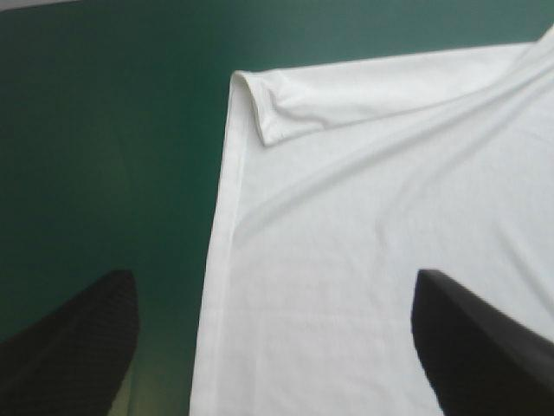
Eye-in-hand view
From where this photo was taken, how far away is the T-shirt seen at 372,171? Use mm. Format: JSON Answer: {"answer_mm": 420}
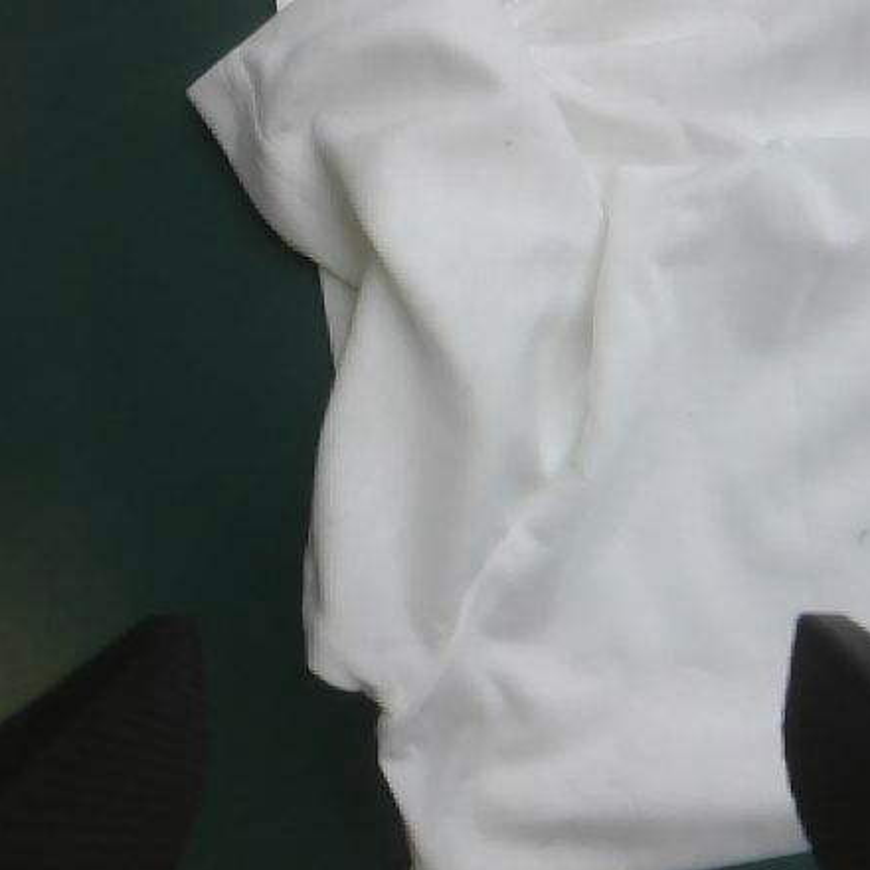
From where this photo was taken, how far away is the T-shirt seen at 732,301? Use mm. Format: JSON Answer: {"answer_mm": 288}
